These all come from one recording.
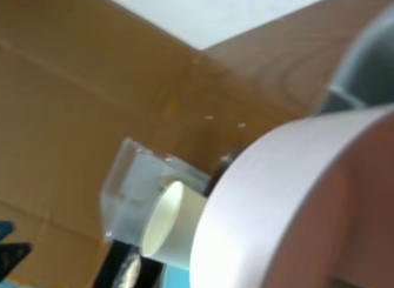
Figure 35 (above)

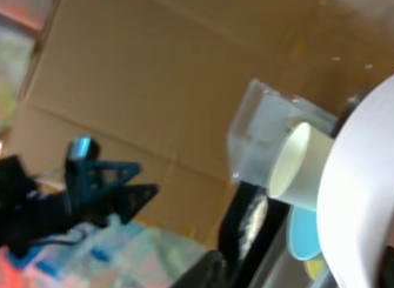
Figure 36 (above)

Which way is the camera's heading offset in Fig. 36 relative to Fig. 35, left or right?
left
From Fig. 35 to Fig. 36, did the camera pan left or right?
left
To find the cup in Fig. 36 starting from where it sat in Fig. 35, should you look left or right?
right
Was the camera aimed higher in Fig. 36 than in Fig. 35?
no
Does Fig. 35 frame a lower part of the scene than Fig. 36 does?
no
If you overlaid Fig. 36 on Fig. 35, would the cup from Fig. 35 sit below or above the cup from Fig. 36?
below
